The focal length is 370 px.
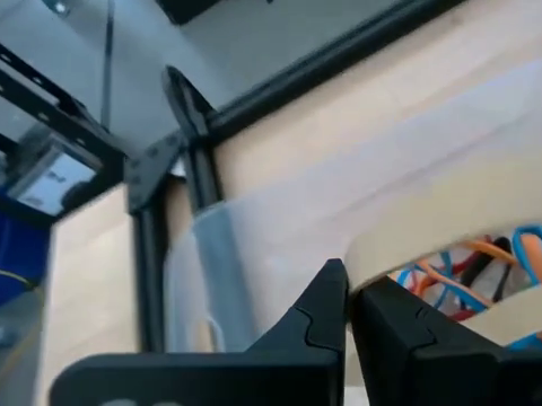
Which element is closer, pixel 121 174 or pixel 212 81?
pixel 121 174

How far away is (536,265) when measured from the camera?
0.153 meters

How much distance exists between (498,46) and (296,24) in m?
1.710

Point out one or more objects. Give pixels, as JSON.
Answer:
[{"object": "wide cream rubber band", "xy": [530, 194]}]

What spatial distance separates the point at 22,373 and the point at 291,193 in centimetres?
172.6

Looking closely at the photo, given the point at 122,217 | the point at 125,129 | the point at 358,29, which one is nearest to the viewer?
the point at 358,29

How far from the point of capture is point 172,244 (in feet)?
0.973

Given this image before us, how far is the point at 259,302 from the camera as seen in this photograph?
0.242m

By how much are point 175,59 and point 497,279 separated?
7.371 feet

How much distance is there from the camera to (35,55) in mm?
3110

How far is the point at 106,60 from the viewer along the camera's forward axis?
2.521 metres

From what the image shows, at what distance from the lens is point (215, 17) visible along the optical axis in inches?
84.95

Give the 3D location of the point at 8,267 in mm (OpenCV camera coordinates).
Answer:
(-1102, 275, 1651)

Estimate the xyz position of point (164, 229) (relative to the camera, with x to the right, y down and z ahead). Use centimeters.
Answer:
(-8.4, 2.1, 30.2)

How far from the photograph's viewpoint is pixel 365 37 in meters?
0.288

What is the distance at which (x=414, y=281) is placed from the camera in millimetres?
183

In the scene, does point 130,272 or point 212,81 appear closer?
point 130,272

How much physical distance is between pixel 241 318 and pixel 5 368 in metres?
1.803
